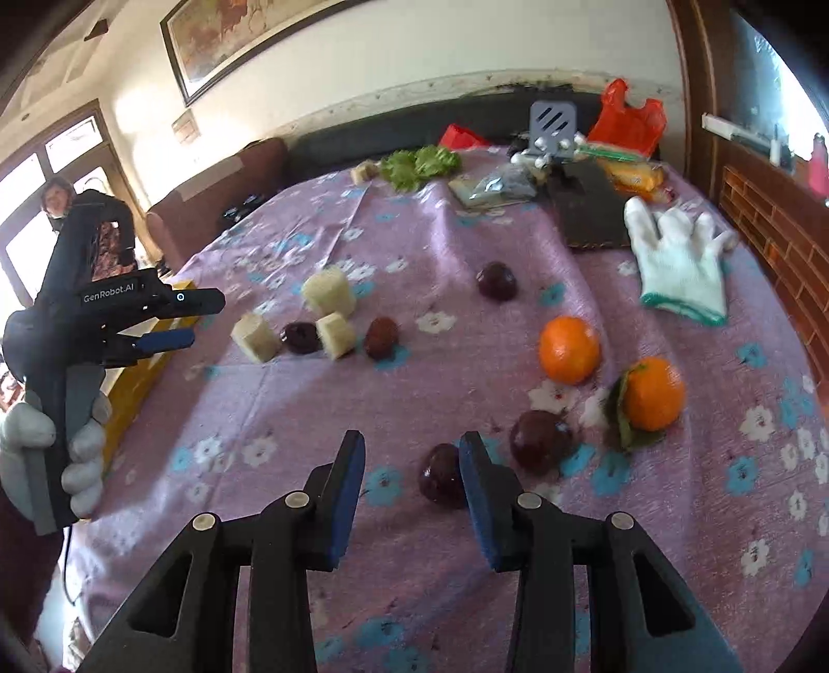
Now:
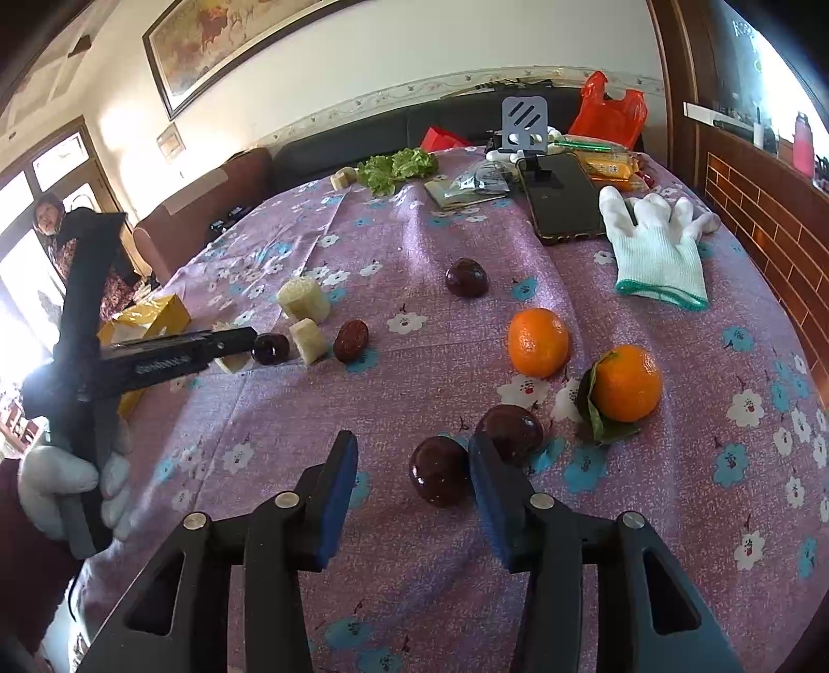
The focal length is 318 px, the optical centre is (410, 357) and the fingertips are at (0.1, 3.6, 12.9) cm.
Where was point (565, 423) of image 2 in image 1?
[593, 429]
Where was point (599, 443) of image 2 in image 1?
[624, 451]
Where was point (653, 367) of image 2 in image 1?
[678, 380]
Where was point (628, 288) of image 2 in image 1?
[652, 301]
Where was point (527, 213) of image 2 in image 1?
[554, 219]
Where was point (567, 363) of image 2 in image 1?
[596, 372]
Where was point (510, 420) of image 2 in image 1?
[543, 424]
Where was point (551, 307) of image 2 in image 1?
[580, 315]
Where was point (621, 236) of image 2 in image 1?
[647, 249]
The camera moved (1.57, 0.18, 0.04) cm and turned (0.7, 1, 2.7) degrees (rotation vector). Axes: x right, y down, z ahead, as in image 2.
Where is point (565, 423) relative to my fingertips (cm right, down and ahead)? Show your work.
In image 1: (593, 429)
Lens distortion: too large to triangulate
Depth by eye ≈ 12.8 cm
Right of the camera ≈ 6.9 cm
Down from the camera ≈ 2.9 cm
Offset = (right, down, depth) - fingertips = (6.9, 2.9, 12.8) - (0.1, 3.6, 12.9) = (6.8, -0.7, -0.1) cm
Would the fingertips close on that exact spot? no
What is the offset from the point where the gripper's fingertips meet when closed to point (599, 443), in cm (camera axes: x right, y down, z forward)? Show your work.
In image 1: (624, 451)
Lens distortion: too large to triangulate
Depth by eye ≈ 12.1 cm
Right of the camera ≈ 8.5 cm
Down from the camera ≈ 3.9 cm
Offset = (right, down, depth) - fingertips = (8.5, 3.9, 12.1) - (0.1, 3.6, 12.9) = (8.4, 0.3, -0.8) cm
Would the fingertips close on that exact spot? no
